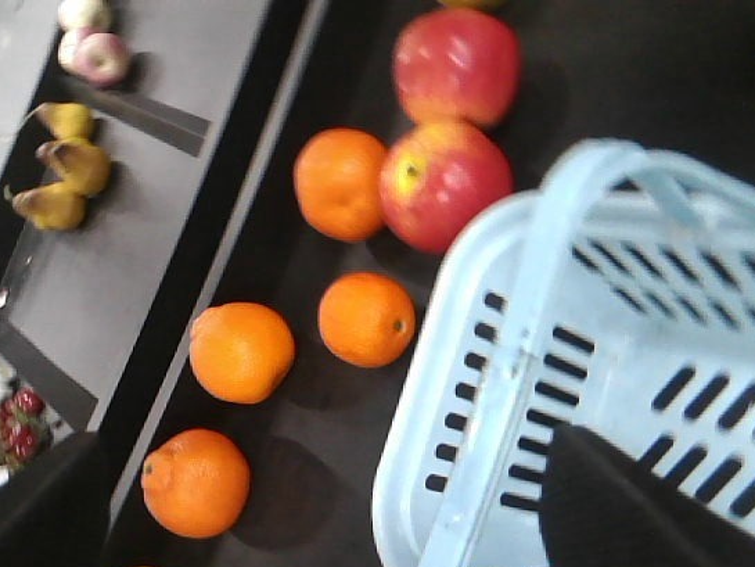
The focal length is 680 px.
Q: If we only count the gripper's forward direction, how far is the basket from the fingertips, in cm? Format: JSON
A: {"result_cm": 26.1}
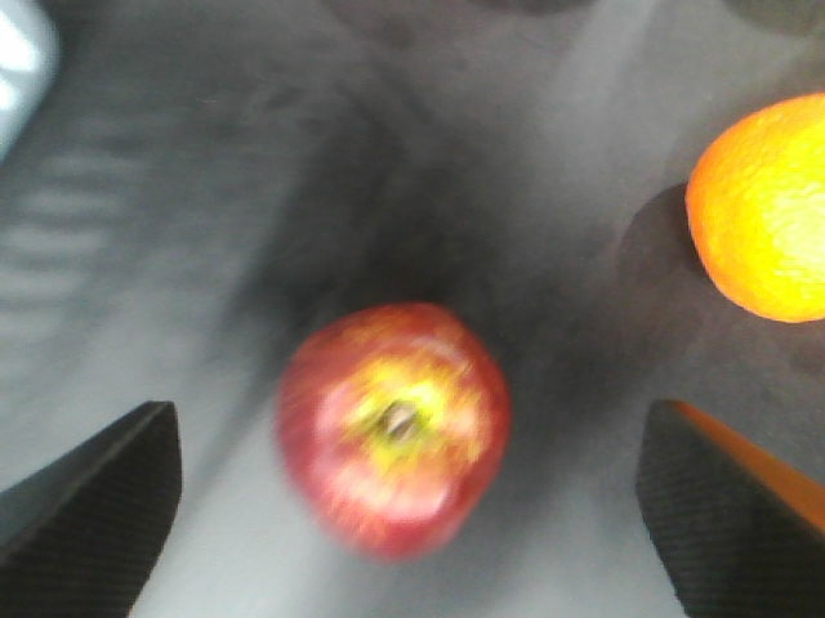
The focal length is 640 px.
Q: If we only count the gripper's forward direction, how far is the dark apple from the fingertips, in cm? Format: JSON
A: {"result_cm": 4.6}
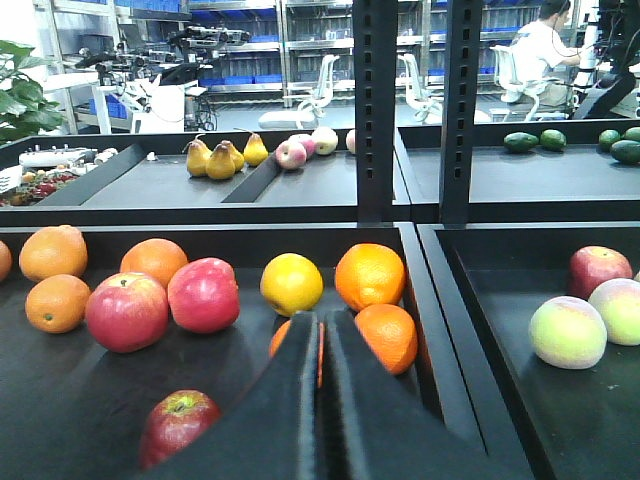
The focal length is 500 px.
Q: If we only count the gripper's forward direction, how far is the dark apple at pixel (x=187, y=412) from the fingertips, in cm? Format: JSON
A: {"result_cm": 21.7}
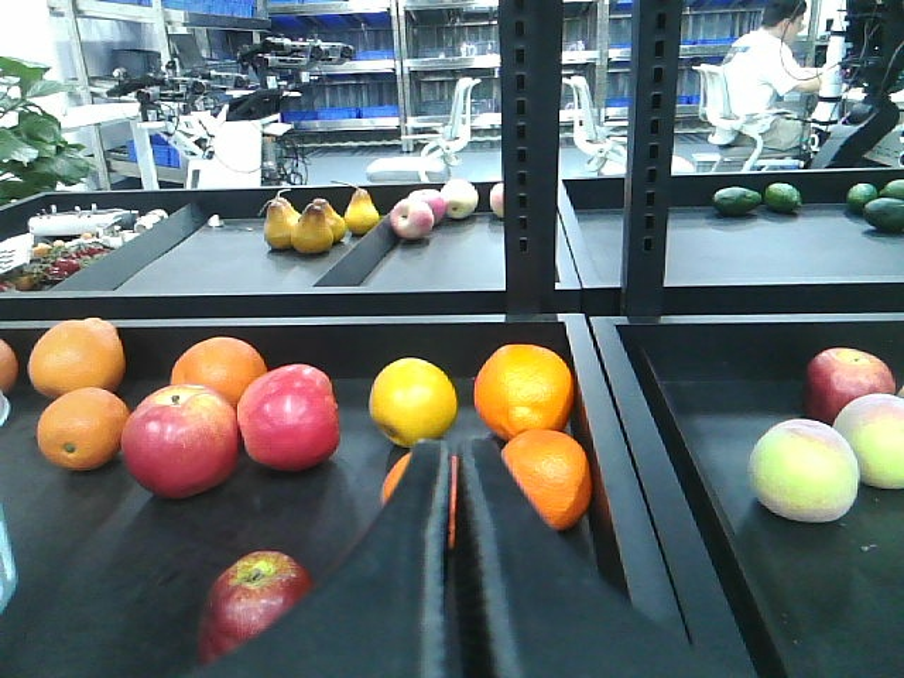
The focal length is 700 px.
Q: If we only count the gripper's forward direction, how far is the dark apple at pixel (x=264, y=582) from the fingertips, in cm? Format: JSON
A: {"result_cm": 21.6}
